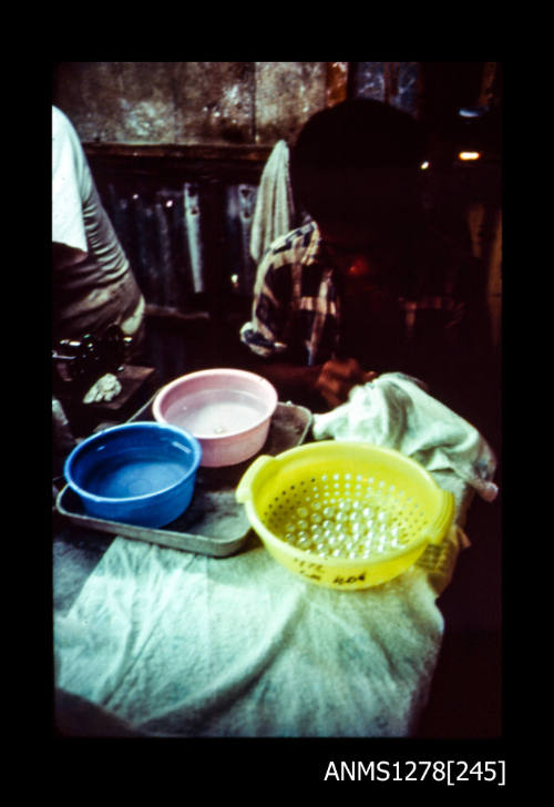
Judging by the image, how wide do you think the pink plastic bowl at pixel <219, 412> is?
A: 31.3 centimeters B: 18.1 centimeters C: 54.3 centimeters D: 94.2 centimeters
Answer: B
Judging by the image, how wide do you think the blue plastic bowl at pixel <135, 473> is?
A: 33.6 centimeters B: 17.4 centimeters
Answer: B
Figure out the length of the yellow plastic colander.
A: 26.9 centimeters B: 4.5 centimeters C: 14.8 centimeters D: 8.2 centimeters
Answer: A
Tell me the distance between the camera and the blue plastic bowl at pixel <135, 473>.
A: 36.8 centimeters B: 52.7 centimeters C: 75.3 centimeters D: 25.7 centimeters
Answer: C
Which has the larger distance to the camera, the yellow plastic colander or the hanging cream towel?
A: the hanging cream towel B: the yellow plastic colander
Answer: A
